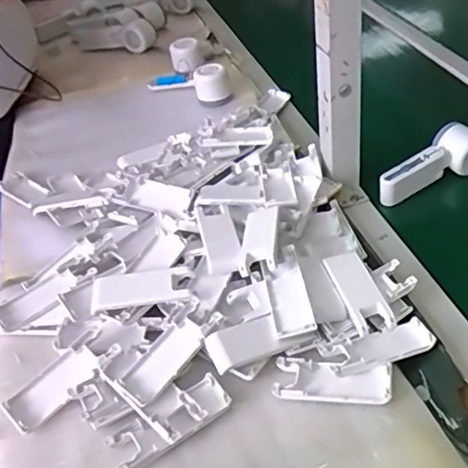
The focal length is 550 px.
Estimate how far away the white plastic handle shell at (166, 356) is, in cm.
51.1
